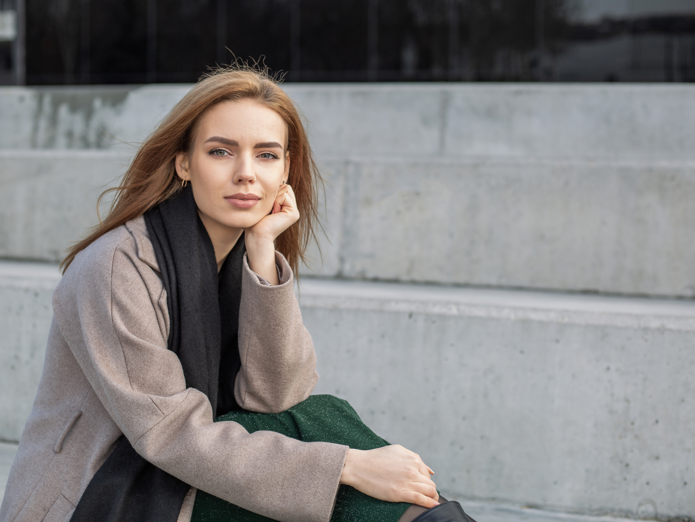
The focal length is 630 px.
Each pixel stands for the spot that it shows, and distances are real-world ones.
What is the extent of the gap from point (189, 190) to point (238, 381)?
1.83 ft

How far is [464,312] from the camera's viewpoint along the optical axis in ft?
9.11

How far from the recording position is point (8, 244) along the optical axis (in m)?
4.04

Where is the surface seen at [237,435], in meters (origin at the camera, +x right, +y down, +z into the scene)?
(-0.26, 0.42, 1.50)

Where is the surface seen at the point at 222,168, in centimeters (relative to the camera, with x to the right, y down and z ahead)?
(-34, -25, 170)

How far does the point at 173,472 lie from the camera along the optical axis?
4.84 ft

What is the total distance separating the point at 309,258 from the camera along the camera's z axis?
2.91 m

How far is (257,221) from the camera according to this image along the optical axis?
1815 millimetres

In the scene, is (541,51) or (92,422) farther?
(541,51)

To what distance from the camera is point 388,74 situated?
7977 mm

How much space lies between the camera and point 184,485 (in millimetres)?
1568

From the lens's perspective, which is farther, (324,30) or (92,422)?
(324,30)

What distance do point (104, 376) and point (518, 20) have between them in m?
7.18

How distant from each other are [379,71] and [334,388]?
232 inches

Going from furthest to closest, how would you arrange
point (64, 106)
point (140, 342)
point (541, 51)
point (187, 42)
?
1. point (187, 42)
2. point (541, 51)
3. point (64, 106)
4. point (140, 342)

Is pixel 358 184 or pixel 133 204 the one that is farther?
pixel 358 184

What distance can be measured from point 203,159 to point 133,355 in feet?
1.81

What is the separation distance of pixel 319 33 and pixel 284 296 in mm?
7043

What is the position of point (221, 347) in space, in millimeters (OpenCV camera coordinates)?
(-375, 259, 1883)

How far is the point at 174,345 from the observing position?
1.60 metres

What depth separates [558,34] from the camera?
23.6ft

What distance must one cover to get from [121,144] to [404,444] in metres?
3.42

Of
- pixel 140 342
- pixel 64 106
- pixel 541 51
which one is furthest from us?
pixel 541 51
